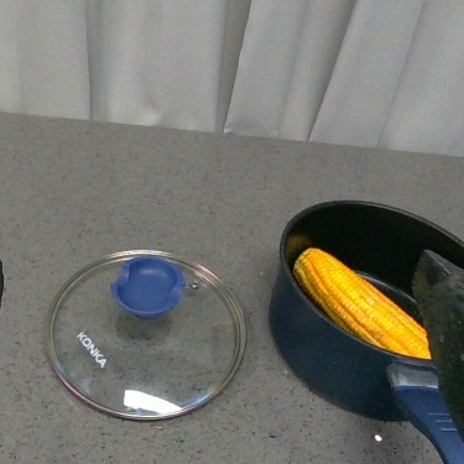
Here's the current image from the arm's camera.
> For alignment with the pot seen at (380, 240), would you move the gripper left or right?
Right.
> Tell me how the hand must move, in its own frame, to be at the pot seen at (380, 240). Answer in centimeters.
Right 19.9 cm, down 21.9 cm, forward 29.1 cm.
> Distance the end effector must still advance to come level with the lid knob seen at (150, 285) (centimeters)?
About 22.9 cm.
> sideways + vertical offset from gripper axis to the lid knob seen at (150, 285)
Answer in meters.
Left 0.017 m, down 0.217 m.
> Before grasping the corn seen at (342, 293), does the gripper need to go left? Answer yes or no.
No.
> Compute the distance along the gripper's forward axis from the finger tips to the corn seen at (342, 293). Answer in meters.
About 0.212 m.
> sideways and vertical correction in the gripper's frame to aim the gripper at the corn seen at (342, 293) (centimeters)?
Right 13.5 cm, down 21.1 cm.
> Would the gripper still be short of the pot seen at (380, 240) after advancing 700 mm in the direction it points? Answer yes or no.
No.
